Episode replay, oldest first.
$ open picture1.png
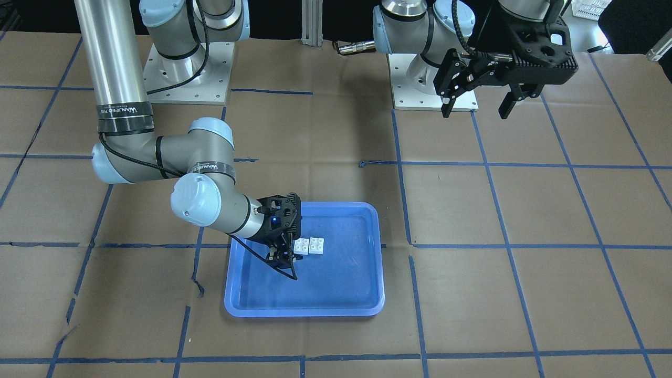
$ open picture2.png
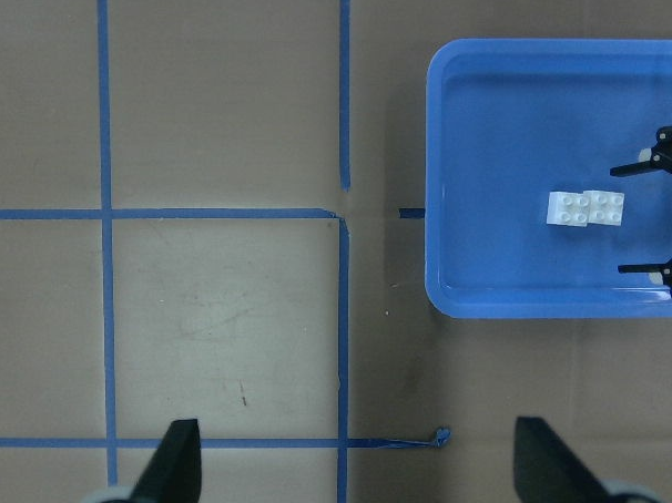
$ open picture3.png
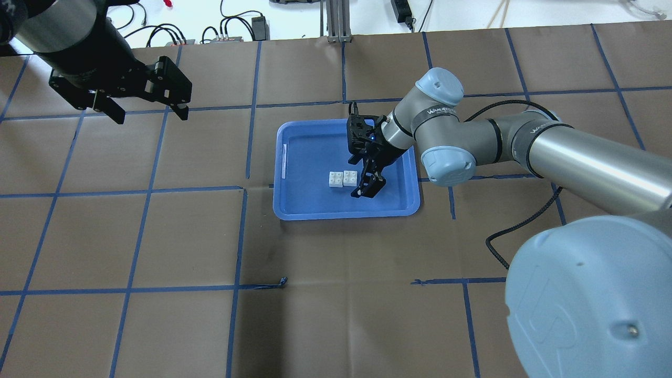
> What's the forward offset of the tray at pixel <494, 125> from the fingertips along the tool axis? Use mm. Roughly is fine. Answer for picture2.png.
372
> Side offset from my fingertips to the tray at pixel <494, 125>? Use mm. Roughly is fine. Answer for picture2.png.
right by 159
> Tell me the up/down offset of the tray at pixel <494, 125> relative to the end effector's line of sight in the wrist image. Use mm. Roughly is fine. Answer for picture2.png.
up by 130
